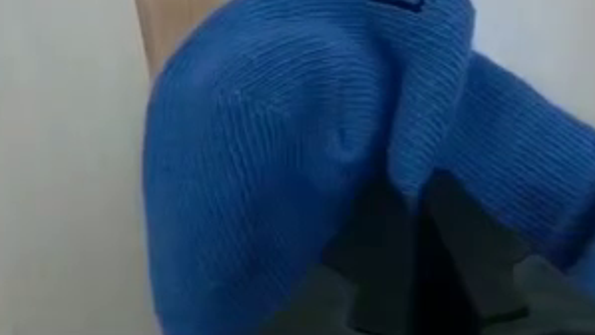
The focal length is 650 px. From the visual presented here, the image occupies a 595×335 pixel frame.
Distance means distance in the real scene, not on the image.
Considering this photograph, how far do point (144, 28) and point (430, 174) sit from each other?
5.3 centimetres

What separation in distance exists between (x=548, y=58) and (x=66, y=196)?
8.4cm

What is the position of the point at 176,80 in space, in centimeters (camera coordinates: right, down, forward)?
(-1.9, -1.4, 10.0)

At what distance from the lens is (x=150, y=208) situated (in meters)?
0.103

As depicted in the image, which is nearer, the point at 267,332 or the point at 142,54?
the point at 267,332

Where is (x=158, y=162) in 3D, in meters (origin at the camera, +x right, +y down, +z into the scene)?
(-0.021, -0.001, 0.101)

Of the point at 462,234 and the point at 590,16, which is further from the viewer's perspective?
the point at 590,16

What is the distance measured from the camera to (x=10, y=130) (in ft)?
0.354

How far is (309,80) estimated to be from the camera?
9.5 centimetres

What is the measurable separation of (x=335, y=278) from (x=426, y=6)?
0.147 ft

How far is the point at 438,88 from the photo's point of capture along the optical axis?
95 millimetres

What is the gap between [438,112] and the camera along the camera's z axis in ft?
0.314

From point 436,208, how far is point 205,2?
0.052 m

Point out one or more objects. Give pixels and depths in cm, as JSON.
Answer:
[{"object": "blue sock", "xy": [323, 138], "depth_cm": 9.7}]

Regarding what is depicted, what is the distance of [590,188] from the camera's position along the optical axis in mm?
100

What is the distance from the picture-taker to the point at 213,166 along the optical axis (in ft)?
0.318

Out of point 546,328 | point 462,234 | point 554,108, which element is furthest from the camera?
point 554,108

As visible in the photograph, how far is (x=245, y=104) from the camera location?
0.095 meters
